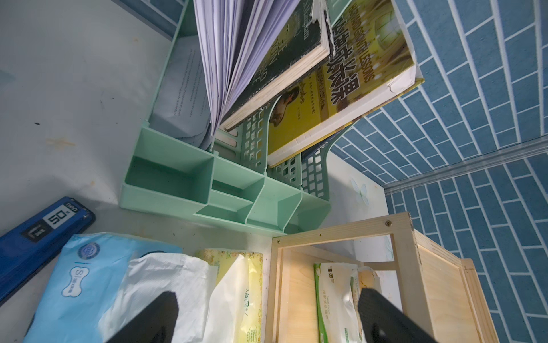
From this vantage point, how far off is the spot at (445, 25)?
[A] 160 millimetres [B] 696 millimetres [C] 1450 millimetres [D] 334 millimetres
D

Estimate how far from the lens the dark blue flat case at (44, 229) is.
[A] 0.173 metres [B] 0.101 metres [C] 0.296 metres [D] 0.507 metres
A

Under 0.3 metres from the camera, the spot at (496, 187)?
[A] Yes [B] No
B

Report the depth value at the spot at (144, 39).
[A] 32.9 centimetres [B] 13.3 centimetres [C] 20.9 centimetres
A

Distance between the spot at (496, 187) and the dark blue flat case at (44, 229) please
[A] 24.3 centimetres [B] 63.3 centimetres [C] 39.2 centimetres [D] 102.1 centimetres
D

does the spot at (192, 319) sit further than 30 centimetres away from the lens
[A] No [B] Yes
A

